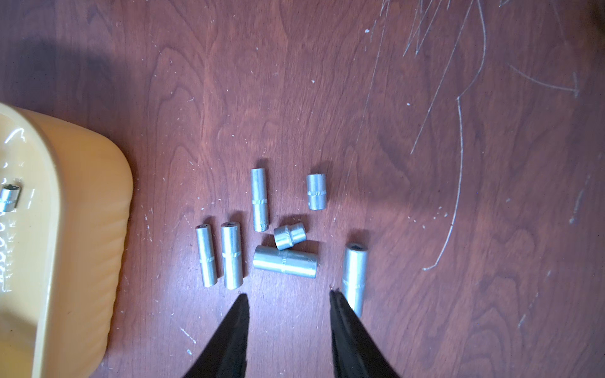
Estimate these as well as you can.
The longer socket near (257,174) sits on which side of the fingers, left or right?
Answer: Left.
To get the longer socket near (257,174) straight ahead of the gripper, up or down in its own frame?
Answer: Up.
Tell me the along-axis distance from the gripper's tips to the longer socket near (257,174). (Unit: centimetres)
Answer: About 8.1 centimetres.
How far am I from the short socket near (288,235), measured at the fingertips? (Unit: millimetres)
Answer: About 61 millimetres.
